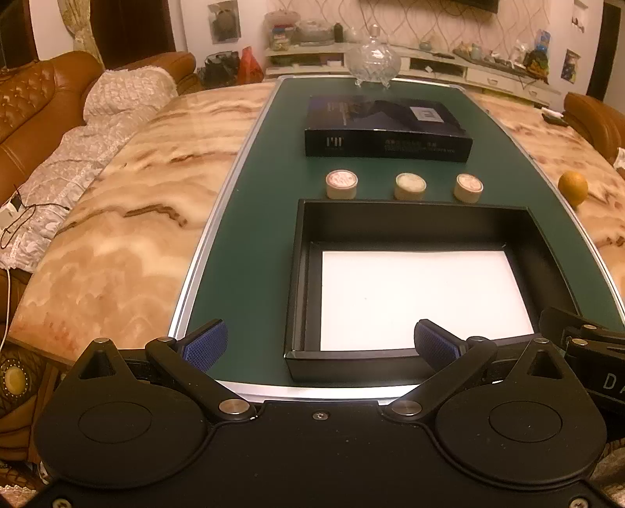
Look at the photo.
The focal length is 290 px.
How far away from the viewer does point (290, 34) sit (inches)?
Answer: 64.4in
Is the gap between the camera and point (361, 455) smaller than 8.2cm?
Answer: yes
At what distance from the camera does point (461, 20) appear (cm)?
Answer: 158.7cm
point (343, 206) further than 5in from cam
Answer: yes
